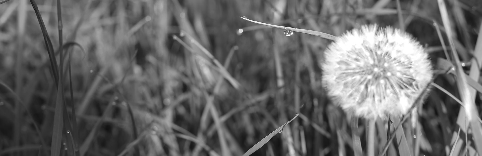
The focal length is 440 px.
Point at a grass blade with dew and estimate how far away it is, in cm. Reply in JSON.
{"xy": [295, 30], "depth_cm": 16.5}
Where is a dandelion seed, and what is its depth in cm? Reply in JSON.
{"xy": [376, 71], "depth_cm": 18.5}
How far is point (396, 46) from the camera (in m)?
0.19
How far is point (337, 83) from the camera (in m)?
0.19
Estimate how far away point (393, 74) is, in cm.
18.7
